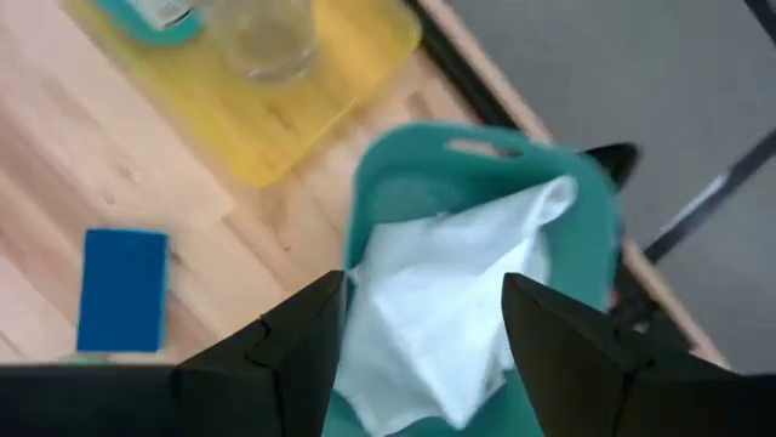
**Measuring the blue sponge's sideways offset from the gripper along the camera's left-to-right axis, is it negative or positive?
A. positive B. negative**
B

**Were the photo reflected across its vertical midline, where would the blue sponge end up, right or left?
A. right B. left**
A

